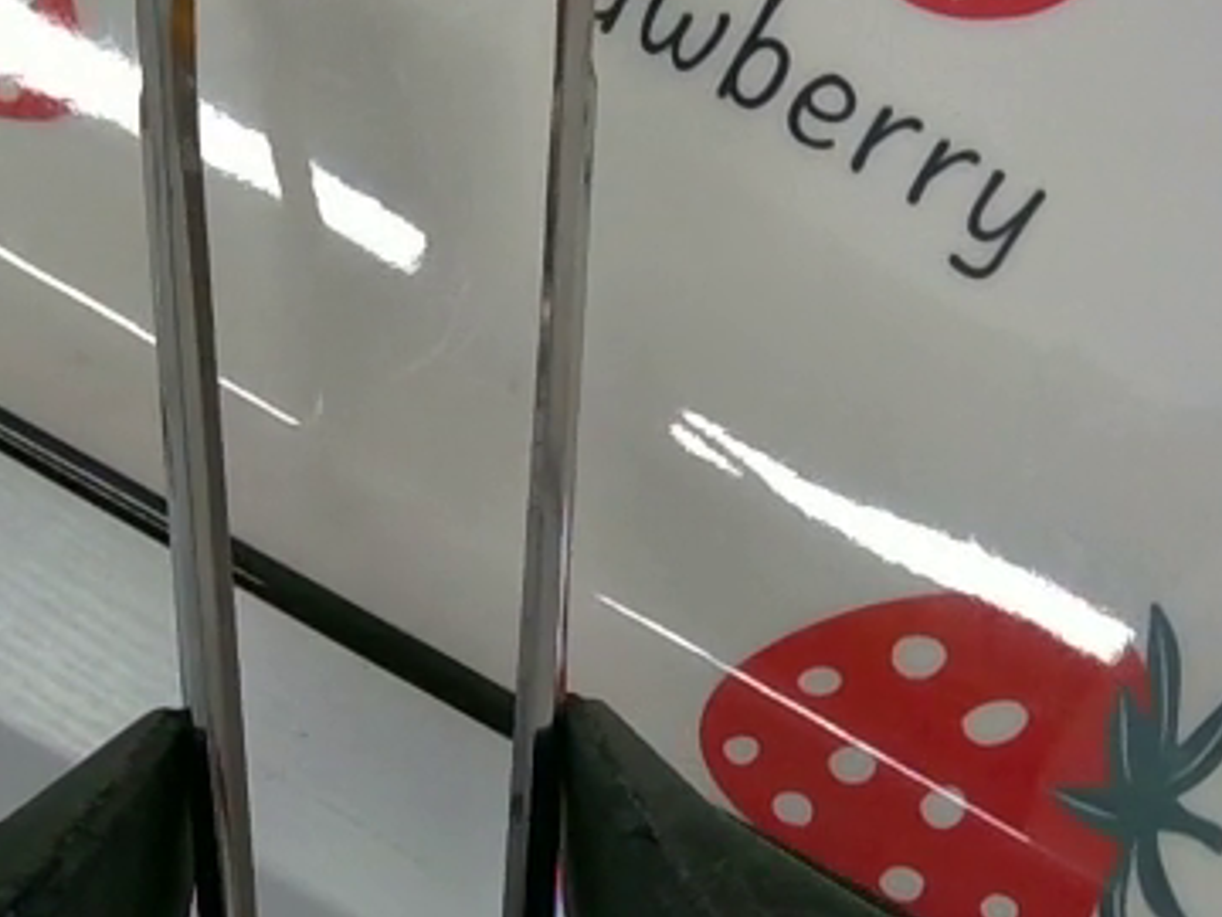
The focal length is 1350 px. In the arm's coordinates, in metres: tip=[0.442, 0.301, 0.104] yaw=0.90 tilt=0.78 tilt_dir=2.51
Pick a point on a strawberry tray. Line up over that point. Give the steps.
Strawberry tray: pixel (860, 517)
Where the gripper would land: (406, 652)
Gap right in the picture ~ 0.071 m
Gap up in the picture ~ 0.019 m
Picture right, in the arm's axes = (cos(yaw), sin(yaw)) = (cos(0.90), sin(0.90)) = (0.622, 0.783)
Picture up, in the arm's axes = (-sin(yaw), cos(yaw)) = (-0.783, 0.622)
Move = gap right * picture right + gap up * picture up = 0.071 * (0.622, 0.783) + 0.019 * (-0.783, 0.622) = (0.029, 0.067) m
Goal = tip + move = (0.442, 0.301) + (0.029, 0.067) = (0.471, 0.368) m
Length of the move = sqrt(0.029**2 + 0.067**2) = 0.073 m
Lined up before moving (within 0.02 m)? 0.073 >= 0.02, so no
